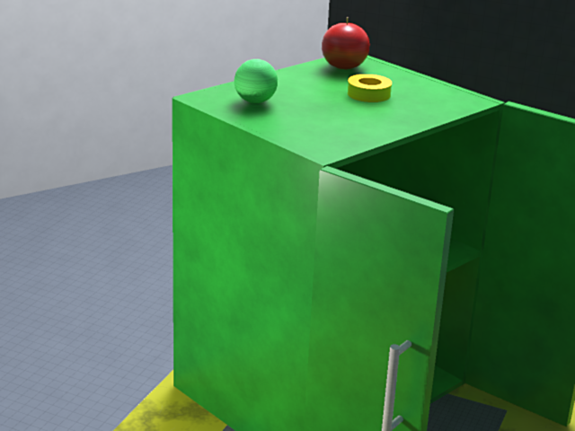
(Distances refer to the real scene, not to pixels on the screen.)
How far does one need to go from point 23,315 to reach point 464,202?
2.07 meters

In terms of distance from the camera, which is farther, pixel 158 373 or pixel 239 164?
pixel 158 373

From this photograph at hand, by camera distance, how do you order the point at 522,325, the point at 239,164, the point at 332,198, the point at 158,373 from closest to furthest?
the point at 332,198, the point at 239,164, the point at 522,325, the point at 158,373

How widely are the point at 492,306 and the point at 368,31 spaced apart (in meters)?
0.61

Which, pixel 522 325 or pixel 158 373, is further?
pixel 158 373

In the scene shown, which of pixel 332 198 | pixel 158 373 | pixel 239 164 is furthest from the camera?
pixel 158 373

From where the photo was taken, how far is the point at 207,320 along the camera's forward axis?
1493 millimetres

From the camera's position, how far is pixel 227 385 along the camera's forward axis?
150.3cm

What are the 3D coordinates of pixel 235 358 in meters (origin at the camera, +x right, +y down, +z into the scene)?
(-0.070, 0.195, 1.470)

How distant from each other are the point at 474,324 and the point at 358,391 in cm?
35.5

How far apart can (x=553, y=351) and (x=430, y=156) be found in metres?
0.33

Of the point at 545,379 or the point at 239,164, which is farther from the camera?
the point at 545,379

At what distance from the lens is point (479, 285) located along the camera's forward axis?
5.144 ft

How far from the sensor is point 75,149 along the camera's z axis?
409.3 centimetres

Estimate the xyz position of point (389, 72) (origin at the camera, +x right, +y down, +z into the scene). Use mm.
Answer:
(146, -205, 1545)

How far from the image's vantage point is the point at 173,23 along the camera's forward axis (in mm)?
4105

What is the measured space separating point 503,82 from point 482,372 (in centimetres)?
53.6

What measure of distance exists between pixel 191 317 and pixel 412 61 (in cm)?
68.2

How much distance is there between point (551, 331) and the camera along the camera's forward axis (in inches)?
59.80

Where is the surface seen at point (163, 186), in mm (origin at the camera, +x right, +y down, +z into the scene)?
(-477, -113, 4170)

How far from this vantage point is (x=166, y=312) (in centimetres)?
333.7

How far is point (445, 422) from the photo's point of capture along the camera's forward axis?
155.8 centimetres

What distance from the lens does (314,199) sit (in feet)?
4.13
